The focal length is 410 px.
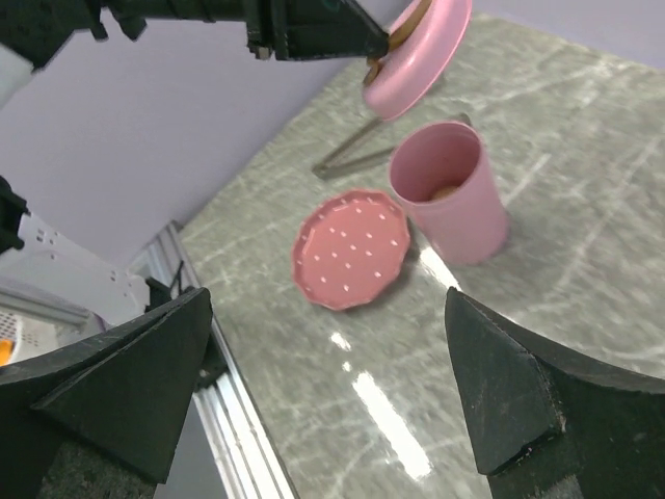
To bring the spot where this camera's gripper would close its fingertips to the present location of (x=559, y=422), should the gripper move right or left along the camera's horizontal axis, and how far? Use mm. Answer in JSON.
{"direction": "right", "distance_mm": 43}

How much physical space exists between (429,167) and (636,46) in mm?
321

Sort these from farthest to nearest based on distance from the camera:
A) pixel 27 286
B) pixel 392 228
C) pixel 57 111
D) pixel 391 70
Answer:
1. pixel 27 286
2. pixel 57 111
3. pixel 392 228
4. pixel 391 70

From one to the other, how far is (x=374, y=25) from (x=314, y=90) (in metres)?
0.586

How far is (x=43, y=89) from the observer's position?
62.9cm

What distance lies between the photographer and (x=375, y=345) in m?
0.544

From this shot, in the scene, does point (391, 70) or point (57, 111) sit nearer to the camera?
point (391, 70)

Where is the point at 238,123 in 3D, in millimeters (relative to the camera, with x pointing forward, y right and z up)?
(824, -205, 251)

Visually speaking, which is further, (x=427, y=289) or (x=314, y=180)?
(x=314, y=180)

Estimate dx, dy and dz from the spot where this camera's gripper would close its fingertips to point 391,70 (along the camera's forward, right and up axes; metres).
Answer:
(0.156, 0.044, 0.151)

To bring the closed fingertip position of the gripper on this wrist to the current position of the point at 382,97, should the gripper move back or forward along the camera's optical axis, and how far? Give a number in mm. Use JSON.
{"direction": "forward", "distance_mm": 162}

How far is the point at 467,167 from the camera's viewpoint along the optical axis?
0.489 m

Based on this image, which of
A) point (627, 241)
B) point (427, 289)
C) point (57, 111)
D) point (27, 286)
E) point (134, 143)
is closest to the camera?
point (627, 241)

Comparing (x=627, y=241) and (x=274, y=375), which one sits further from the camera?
(x=274, y=375)

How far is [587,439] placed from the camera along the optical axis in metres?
0.062

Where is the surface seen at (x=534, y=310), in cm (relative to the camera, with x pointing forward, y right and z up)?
(46.8, 22.4, -7.2)

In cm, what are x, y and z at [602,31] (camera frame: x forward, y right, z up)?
(55.1, 35.7, 29.4)

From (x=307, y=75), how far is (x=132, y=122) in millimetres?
348

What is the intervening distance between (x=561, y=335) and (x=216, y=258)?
22.96 inches

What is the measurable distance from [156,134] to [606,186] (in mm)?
728

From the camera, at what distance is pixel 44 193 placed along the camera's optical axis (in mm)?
721

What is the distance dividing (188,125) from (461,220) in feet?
1.886

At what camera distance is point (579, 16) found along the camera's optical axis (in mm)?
564

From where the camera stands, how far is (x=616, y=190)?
48.0 cm

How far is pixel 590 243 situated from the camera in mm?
469

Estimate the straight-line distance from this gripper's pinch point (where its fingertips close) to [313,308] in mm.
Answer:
474

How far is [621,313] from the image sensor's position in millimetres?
426
